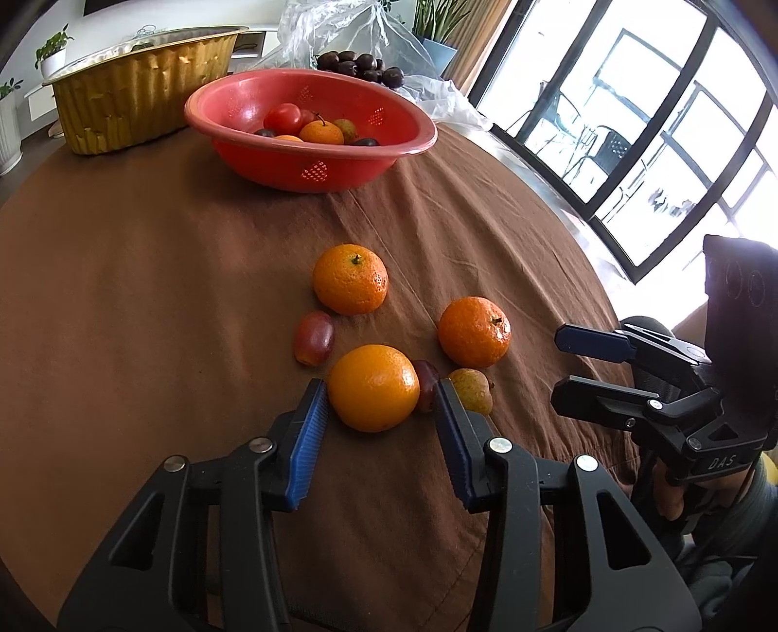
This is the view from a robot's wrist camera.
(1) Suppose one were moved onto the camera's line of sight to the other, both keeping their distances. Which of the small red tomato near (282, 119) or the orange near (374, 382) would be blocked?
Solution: the small red tomato
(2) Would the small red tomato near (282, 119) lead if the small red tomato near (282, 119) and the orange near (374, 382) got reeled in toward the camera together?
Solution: no
